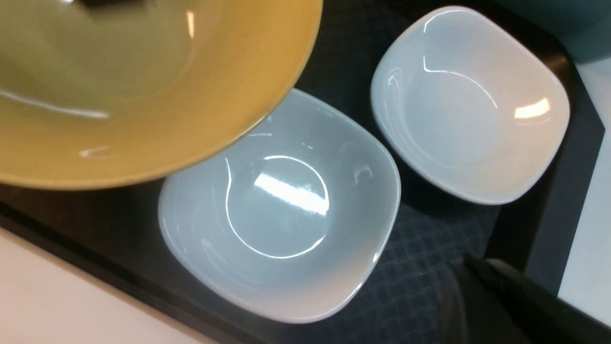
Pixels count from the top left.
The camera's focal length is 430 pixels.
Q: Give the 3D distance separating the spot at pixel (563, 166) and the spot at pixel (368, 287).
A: Roughly 150 mm.
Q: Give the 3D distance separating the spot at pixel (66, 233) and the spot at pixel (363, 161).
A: Roughly 176 mm.
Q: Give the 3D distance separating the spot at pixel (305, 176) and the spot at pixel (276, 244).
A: Roughly 47 mm.
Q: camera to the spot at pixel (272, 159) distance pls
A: 273 mm or so.
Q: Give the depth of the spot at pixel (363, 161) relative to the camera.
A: Looks like 266 mm.
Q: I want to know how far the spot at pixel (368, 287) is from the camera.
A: 265 mm from the camera.
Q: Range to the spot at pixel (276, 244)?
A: The spot at pixel (276, 244) sits about 257 mm away.
